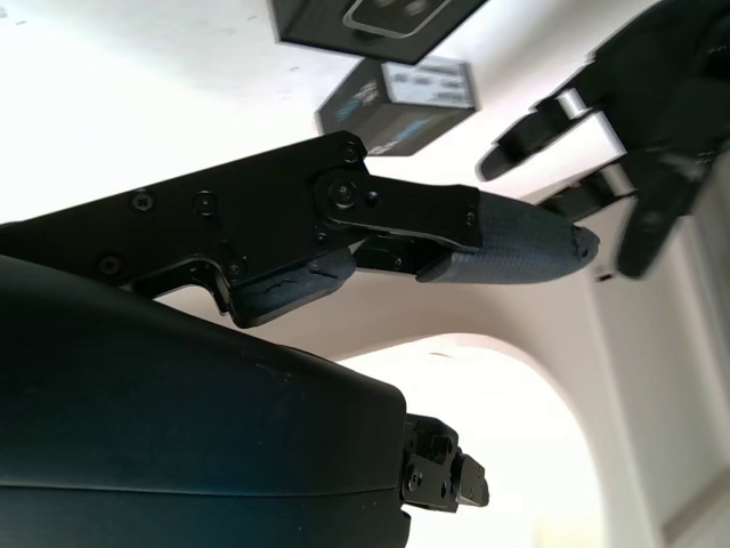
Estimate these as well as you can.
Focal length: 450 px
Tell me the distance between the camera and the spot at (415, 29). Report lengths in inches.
It's 8.6 inches away.
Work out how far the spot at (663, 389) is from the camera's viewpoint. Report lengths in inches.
It's roughly 58.7 inches from the lens.
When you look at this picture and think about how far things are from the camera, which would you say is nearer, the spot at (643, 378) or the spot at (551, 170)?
Pretty sure it's the spot at (551, 170).
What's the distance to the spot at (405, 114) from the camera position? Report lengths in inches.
Maybe 12.3 inches.
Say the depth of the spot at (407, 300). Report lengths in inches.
I'd estimate 38.5 inches.
